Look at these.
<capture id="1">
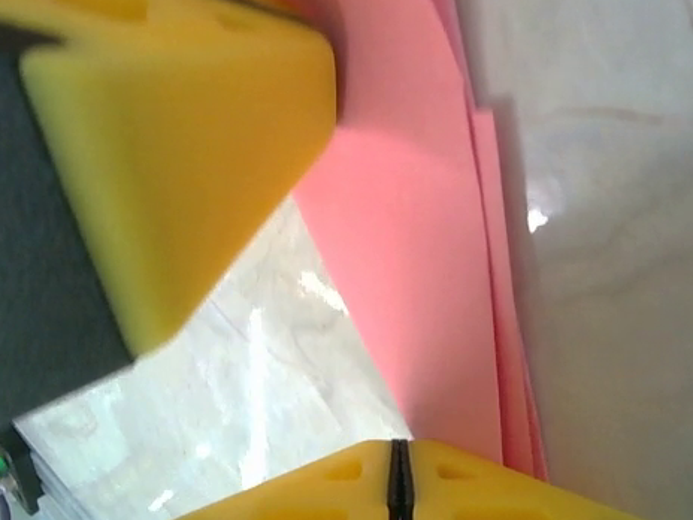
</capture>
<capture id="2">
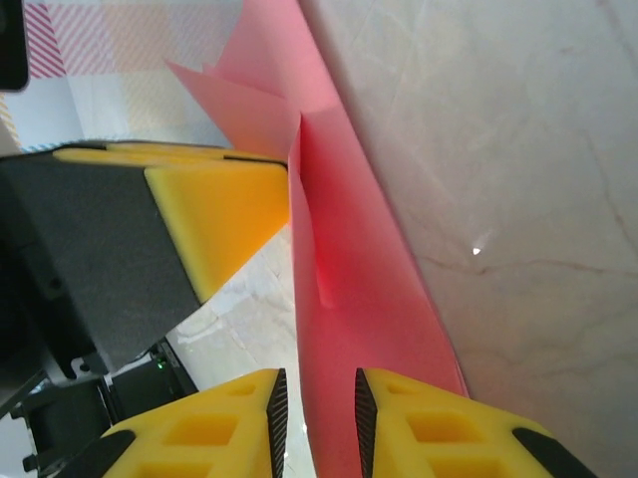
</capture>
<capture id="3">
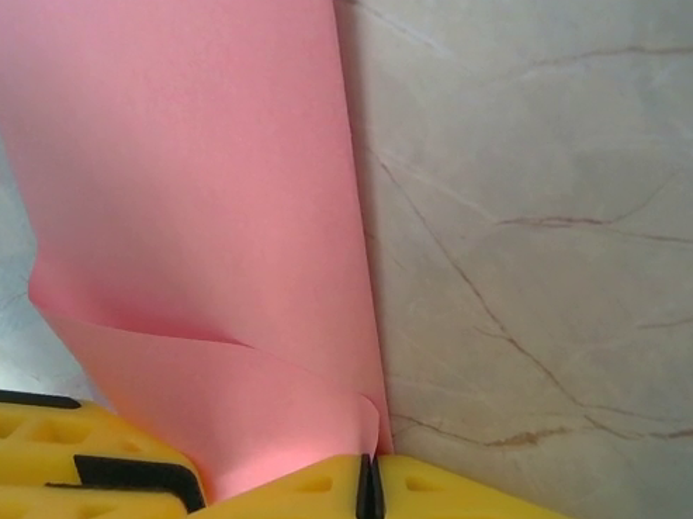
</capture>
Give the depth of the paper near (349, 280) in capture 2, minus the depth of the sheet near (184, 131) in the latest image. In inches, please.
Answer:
1.1
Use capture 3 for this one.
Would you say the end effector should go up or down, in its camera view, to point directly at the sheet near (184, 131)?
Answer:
up
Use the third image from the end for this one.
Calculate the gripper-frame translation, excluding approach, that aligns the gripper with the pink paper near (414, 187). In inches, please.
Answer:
right: 0.1 / up: 1.8
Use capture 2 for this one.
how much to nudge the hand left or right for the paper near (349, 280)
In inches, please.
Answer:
right: 0.3
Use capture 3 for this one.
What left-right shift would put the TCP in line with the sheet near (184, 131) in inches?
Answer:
left: 1.1
